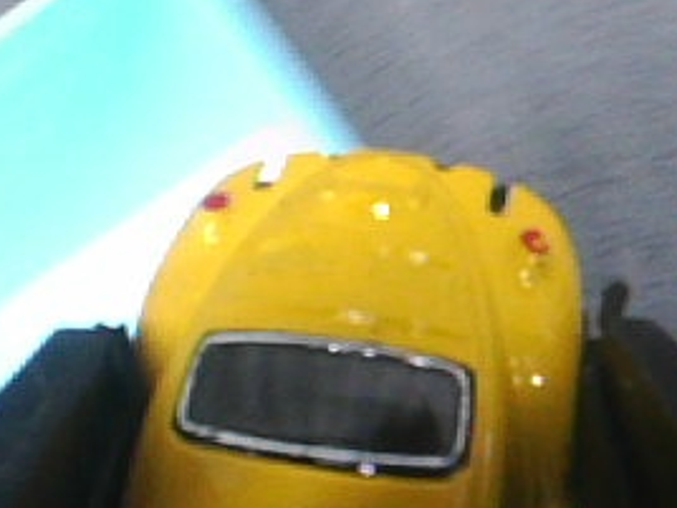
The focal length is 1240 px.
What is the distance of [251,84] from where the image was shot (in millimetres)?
353

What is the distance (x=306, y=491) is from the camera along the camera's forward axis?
0.103 m

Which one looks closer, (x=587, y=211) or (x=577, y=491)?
(x=577, y=491)

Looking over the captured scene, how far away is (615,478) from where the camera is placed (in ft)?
0.357

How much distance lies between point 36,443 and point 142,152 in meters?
0.263

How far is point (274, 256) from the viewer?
0.375 ft

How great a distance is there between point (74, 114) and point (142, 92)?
0.062ft

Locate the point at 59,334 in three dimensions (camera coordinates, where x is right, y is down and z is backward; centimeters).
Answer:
(-2.5, 0.7, -11.4)

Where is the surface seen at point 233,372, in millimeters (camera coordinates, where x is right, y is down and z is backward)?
(-9, 10, -107)

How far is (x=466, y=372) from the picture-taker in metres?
0.106

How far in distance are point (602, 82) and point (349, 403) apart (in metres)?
0.270

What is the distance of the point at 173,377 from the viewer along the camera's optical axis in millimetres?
110

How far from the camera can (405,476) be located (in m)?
0.102

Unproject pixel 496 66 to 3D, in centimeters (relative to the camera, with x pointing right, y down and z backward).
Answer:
(4.7, -5.6, -36.7)

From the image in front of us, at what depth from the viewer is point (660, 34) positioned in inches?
14.00

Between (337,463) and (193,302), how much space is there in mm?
22

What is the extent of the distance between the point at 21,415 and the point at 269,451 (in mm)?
20

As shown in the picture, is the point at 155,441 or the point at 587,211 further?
the point at 587,211

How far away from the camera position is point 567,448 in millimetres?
118
